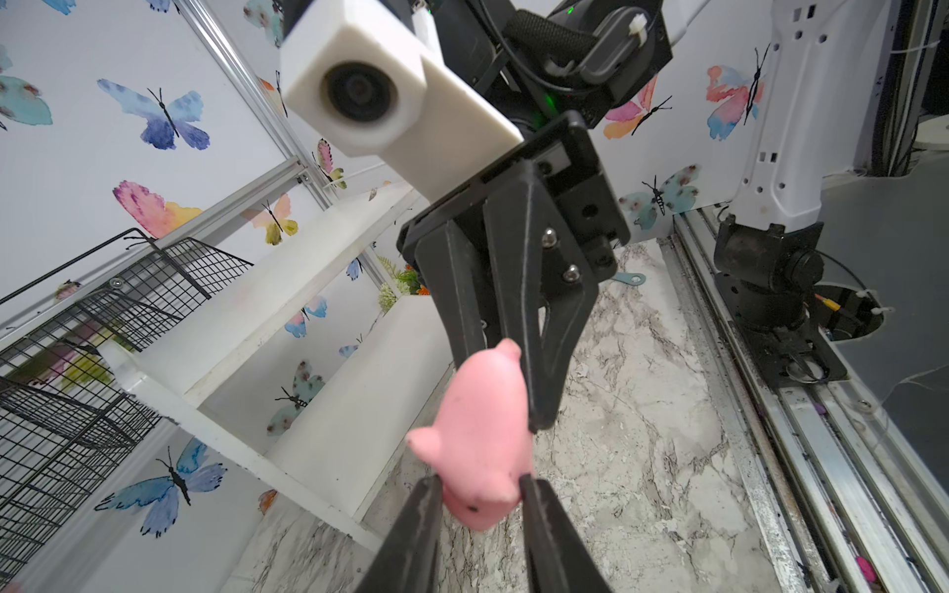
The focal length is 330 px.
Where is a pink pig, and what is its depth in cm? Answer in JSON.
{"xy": [476, 445], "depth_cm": 8.7}
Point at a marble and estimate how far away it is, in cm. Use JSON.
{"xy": [634, 458], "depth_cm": 39.5}
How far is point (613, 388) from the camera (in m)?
0.474
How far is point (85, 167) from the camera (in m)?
0.449
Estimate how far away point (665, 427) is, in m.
0.407
